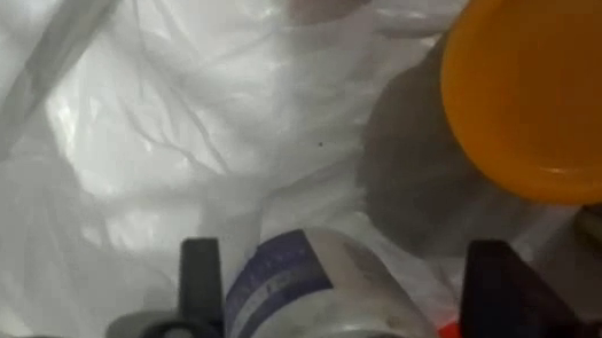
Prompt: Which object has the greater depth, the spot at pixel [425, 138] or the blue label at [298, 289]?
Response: The spot at pixel [425, 138].

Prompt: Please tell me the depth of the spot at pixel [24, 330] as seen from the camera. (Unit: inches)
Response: The spot at pixel [24, 330] sits about 8.0in away.

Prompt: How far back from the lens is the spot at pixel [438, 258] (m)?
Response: About 0.234m.

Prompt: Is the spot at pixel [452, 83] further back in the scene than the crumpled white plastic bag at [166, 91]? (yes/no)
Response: no

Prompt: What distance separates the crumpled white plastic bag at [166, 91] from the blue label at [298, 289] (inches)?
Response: Somewhere around 2.6in.

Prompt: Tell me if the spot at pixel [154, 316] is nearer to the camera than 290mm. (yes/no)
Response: yes

